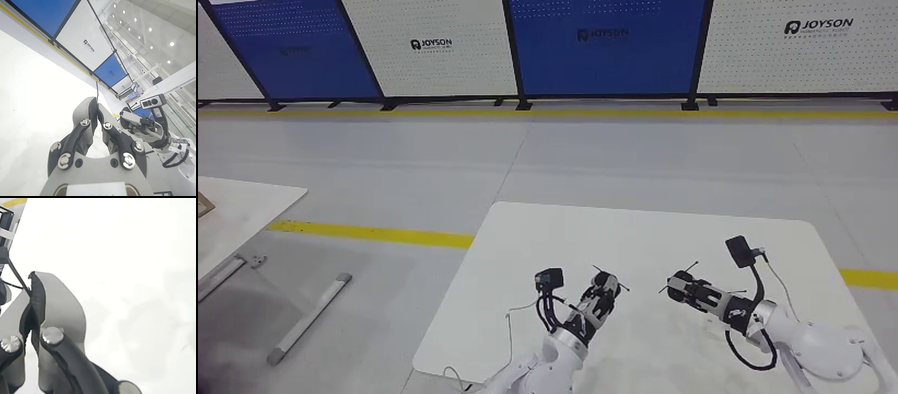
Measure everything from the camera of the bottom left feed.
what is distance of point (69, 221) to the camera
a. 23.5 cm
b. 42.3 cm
b
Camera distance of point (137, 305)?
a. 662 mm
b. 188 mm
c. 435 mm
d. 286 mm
d
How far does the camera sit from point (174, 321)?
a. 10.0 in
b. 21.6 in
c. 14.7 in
a
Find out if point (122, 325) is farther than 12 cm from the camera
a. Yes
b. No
a
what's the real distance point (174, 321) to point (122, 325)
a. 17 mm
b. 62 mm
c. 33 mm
b
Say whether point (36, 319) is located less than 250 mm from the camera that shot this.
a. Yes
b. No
a
